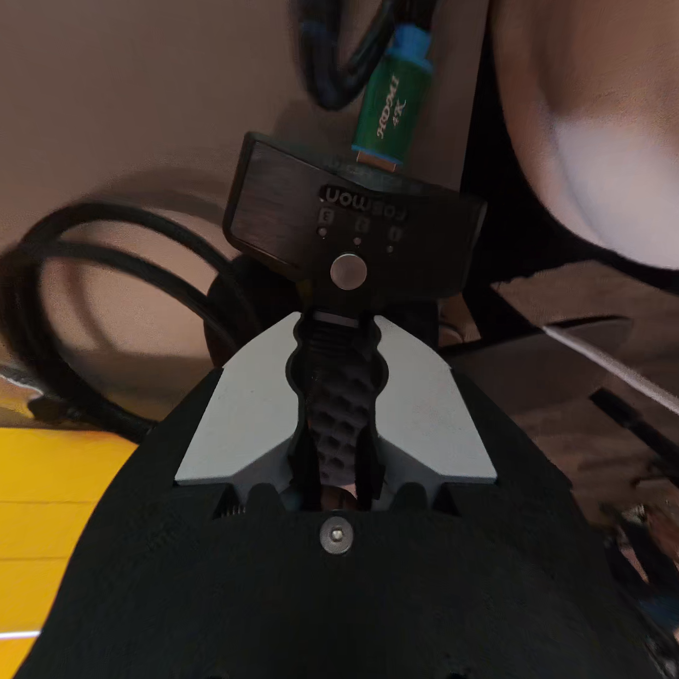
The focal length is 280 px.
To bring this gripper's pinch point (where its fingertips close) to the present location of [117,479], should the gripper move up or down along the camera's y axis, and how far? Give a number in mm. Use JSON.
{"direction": "down", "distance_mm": 40}

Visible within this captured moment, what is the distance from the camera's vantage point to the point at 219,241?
13.6cm

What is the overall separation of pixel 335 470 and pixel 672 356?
1.764 meters

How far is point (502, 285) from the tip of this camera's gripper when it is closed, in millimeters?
777

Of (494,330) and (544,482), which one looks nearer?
(544,482)

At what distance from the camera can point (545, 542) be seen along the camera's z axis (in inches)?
2.04

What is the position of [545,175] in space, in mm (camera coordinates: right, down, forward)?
(119, -94, 164)

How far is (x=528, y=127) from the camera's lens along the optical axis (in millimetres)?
150

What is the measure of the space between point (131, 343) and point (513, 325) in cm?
29.1

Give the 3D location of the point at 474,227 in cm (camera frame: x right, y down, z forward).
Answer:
(4.9, -4.1, 10.4)

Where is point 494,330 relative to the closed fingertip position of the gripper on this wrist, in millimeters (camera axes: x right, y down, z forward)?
(138, 2, 109)

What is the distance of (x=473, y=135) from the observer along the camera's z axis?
15.9 centimetres

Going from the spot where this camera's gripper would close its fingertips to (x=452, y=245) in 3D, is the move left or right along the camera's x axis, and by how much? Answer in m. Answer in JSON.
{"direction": "right", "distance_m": 0.043}

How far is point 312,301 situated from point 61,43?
0.396 ft

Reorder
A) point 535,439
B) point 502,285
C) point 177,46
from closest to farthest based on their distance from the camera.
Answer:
point 177,46, point 502,285, point 535,439

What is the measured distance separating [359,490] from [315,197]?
7.47 inches

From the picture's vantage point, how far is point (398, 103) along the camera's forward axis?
0.091 meters

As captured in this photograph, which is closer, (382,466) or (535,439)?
(382,466)

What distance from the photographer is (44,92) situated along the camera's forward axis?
4.06 inches

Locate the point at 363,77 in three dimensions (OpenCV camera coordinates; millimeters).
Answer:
(8, -84, 92)

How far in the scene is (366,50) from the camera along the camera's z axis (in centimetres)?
8.6

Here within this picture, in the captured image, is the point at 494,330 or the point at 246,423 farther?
the point at 494,330

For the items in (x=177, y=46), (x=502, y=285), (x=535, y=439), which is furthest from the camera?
(x=535, y=439)

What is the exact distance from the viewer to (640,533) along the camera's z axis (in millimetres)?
1732

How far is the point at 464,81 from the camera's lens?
11.2cm

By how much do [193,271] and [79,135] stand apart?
0.202 feet

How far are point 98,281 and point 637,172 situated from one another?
25.8 cm
